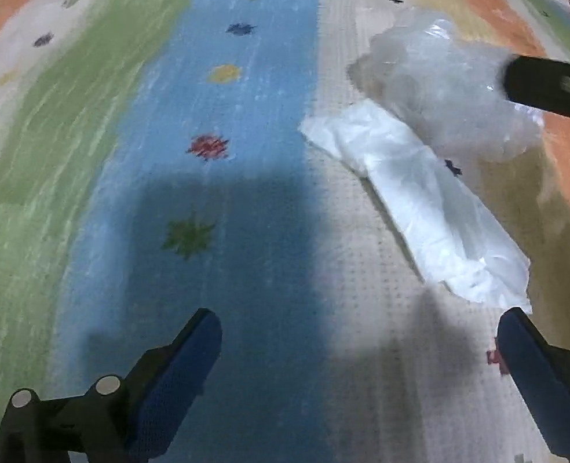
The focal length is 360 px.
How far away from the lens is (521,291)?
0.15 meters

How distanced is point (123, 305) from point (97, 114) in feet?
0.39

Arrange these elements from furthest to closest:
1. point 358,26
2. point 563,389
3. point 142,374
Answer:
point 358,26 > point 142,374 > point 563,389

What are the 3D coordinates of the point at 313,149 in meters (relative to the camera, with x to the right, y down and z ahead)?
(0.015, -0.044, 0.189)

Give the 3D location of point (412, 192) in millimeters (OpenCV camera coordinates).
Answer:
(63, -19, 169)

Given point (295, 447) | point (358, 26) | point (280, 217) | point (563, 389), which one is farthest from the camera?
point (358, 26)

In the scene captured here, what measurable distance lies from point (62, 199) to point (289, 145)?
4.95 inches

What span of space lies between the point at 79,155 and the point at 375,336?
177mm

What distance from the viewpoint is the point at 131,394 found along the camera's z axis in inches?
2.81

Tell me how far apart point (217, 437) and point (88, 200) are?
0.12 metres

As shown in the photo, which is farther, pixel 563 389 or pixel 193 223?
pixel 193 223

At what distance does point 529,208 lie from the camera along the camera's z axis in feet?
0.61

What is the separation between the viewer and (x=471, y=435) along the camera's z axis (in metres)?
0.12

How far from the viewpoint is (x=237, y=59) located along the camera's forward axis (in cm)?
22.2

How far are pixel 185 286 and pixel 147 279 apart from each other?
0.057 feet

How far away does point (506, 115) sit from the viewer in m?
0.15

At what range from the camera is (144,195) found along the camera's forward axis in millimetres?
164

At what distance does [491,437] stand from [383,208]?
123mm

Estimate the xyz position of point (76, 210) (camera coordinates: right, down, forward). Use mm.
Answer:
(-105, -9, 156)

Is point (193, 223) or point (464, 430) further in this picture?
point (193, 223)

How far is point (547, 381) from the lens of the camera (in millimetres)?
64

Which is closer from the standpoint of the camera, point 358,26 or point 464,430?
point 464,430

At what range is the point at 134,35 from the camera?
22.9 cm
